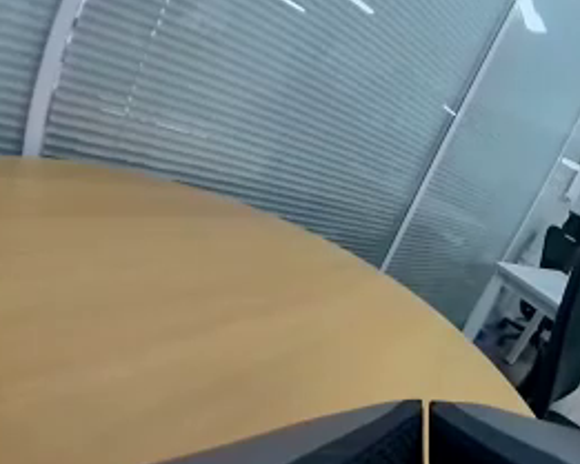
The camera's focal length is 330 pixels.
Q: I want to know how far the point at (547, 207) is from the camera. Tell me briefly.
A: The point at (547, 207) appears at a camera distance of 1.815 meters.
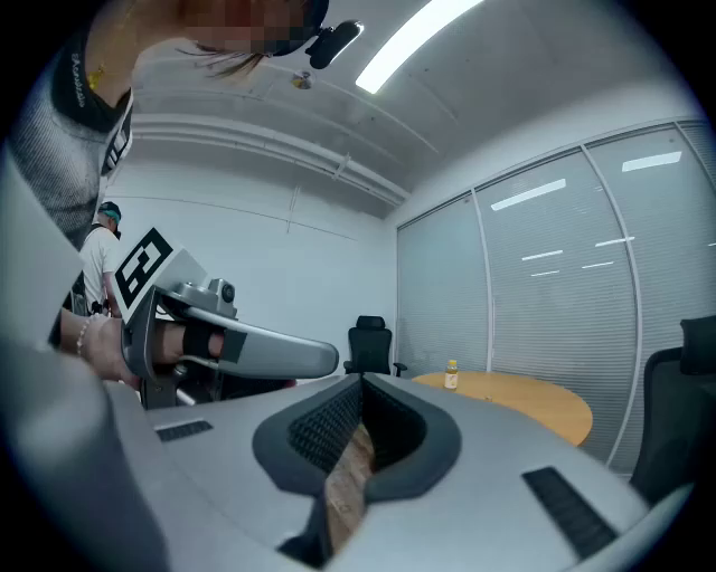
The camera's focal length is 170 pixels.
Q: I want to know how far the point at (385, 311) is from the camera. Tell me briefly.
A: The point at (385, 311) appears at a camera distance of 2.244 meters.
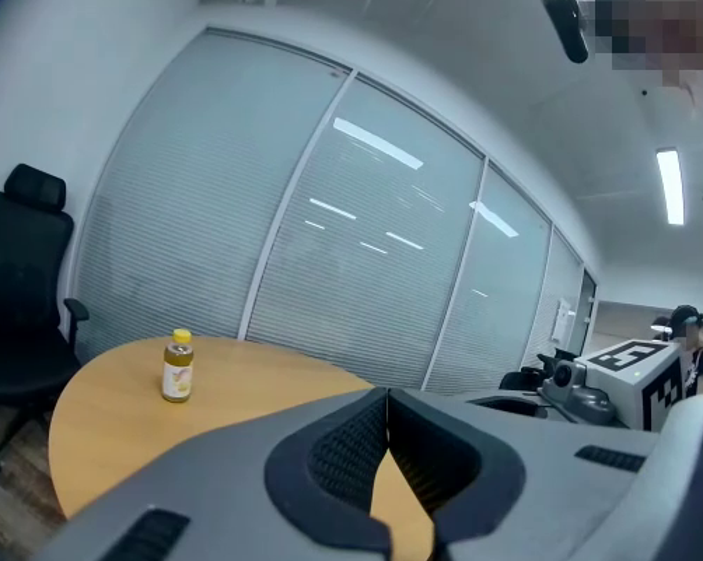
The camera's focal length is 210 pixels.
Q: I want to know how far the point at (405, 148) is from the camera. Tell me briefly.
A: The point at (405, 148) appears at a camera distance of 1.134 meters.
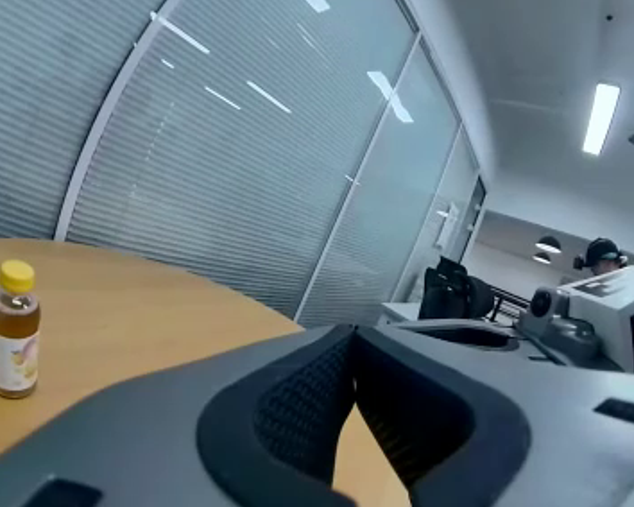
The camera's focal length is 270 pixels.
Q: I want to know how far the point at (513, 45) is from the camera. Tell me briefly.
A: The point at (513, 45) appears at a camera distance of 1.816 meters.
